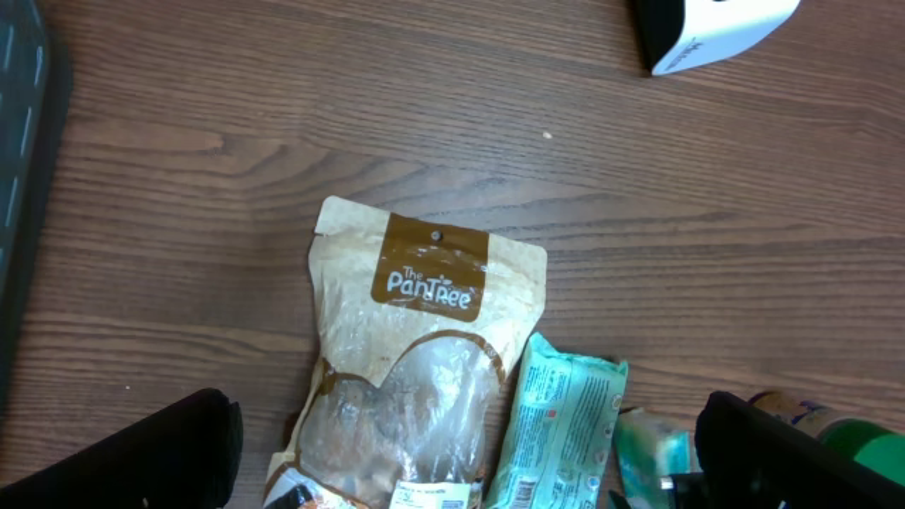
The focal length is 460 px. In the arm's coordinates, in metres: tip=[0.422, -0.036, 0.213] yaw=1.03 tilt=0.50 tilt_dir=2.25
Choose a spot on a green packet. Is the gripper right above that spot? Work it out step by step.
Green packet: pixel (570, 389)
Going straight down, the gripper lands at: (395, 314)
Gap right in the image ~ 0.116 m
Gap up in the image ~ -0.053 m
Image right, in the arm's axes = (cos(yaw), sin(yaw)) = (cos(1.03), sin(1.03)) = (0.515, 0.857)
Image up, in the arm's axes = (-sin(yaw), cos(yaw)) = (-0.857, 0.515)
Move = gap right * image right + gap up * image up = 0.116 * (0.515, 0.857) + (-0.053) * (-0.857, 0.515) = (0.105, 0.072) m
New position = tip + move = (0.422, -0.036) + (0.105, 0.072) = (0.527, 0.036) m
Length of the move = sqrt(0.105**2 + 0.072**2) = 0.127 m
Lined up (within 0.02 m)? 0.127 >= 0.02, so no
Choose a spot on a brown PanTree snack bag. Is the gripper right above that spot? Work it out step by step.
Brown PanTree snack bag: pixel (431, 289)
Going straight down, the gripper lands at: (395, 314)
Gap right in the image ~ 0.023 m
Gap up in the image ~ 0.015 m
Image right, in the arm's axes = (cos(yaw), sin(yaw)) = (cos(1.03), sin(1.03)) = (0.515, 0.857)
Image up, in the arm's axes = (-sin(yaw), cos(yaw)) = (-0.857, 0.515)
Move = gap right * image right + gap up * image up = 0.023 * (0.515, 0.857) + 0.015 * (-0.857, 0.515) = (-0.001, 0.027) m
New position = tip + move = (0.422, -0.036) + (-0.001, 0.027) = (0.421, -0.009) m
Length of the move = sqrt((-0.001)**2 + 0.027**2) = 0.027 m
Lined up (within 0.02 m)? 0.027 >= 0.02, so no
